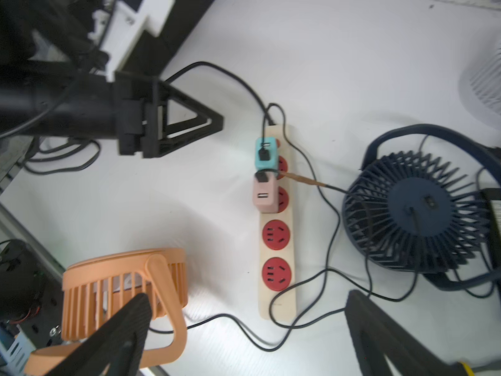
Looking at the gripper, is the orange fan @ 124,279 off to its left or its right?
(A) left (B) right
A
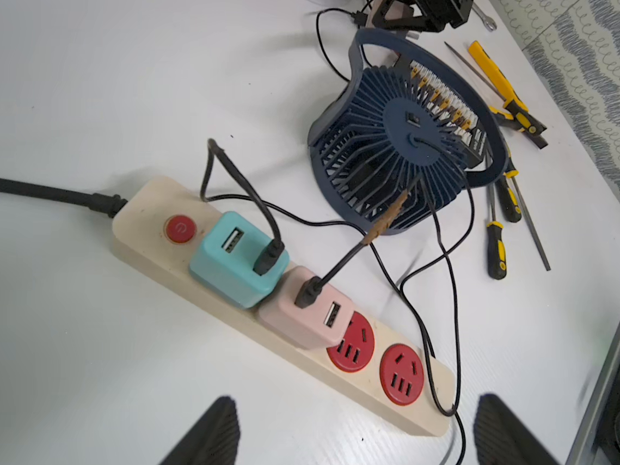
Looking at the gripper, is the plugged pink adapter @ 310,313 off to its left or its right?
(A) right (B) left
B
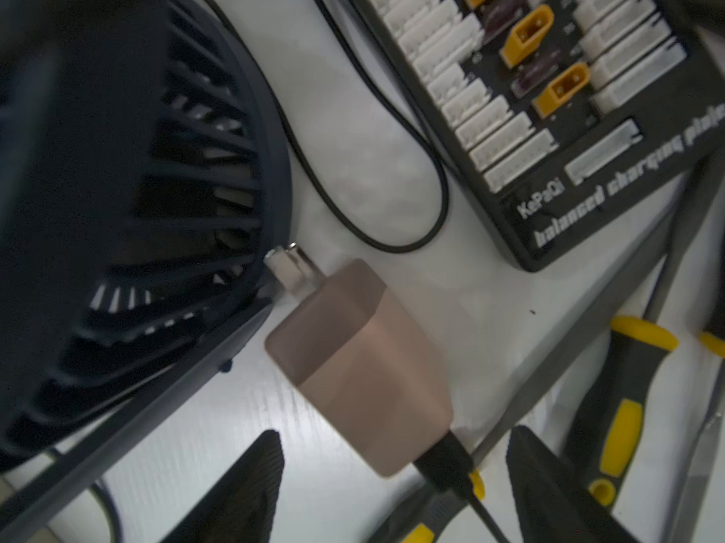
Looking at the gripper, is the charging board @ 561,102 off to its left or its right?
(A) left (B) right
B
